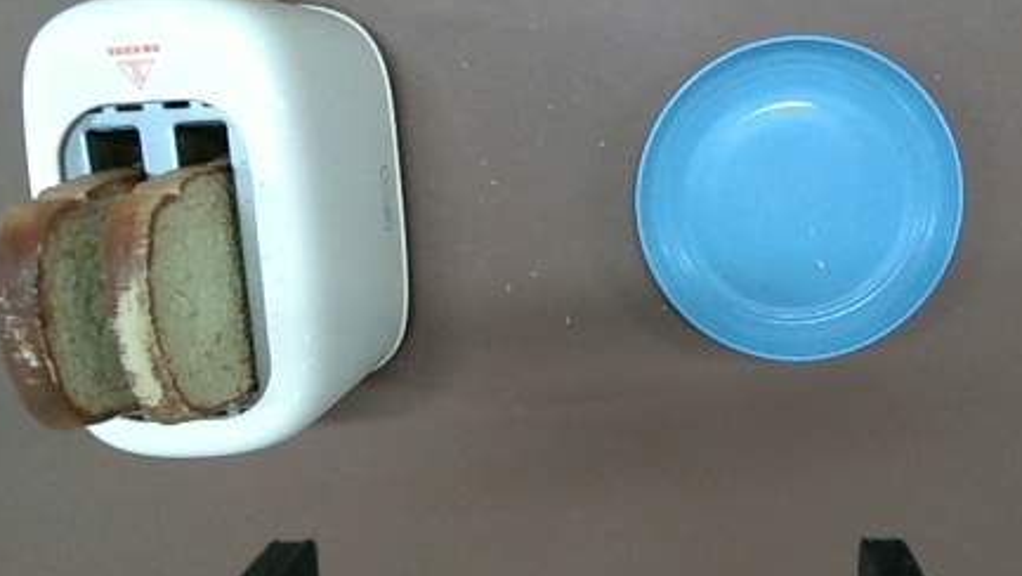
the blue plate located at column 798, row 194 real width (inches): 7.8
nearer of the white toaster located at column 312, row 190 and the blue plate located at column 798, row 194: white toaster
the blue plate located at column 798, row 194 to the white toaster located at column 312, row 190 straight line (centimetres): 28.7
